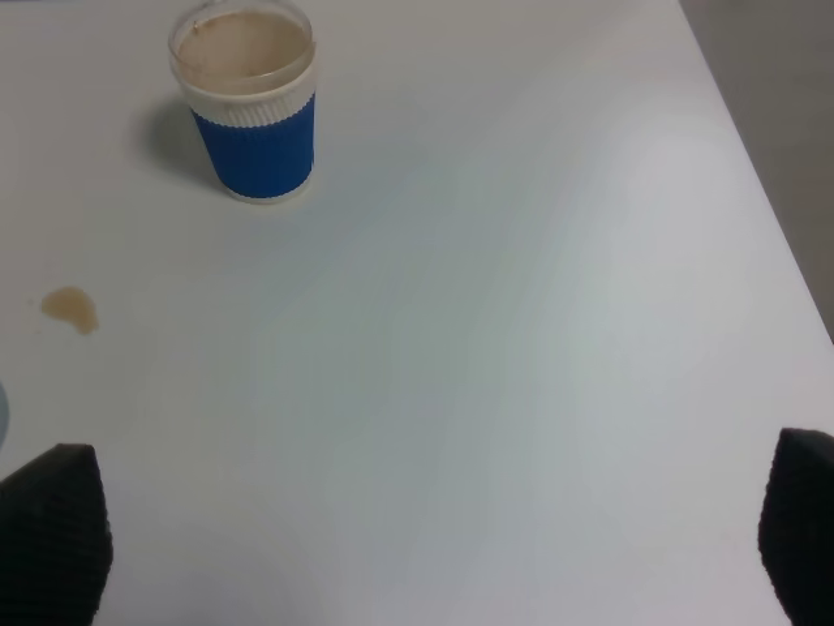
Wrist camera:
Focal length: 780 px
<question>Determine if the small brown spill is positioned left of the end effector.</question>
<answer>Yes</answer>
<question>How deep is the small brown spill relative to the fingertips, in the gripper's pointing direction, in centimetres?</question>
<answer>28.4 cm</answer>
<question>What's the move from fingertips to the blue-sleeved cup, per gripper axis, in centimetres?</question>
<answer>9.9 cm to the left, 4.2 cm up, 36.1 cm forward</answer>
